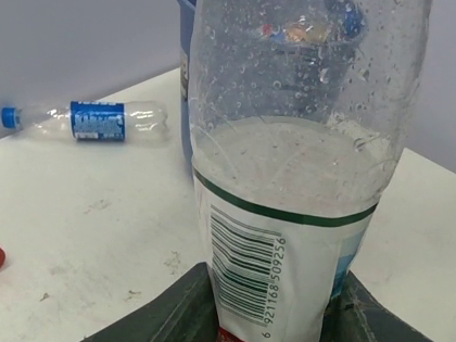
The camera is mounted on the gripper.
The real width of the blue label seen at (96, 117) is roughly 3 inches.
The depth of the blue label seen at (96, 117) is 27 inches.
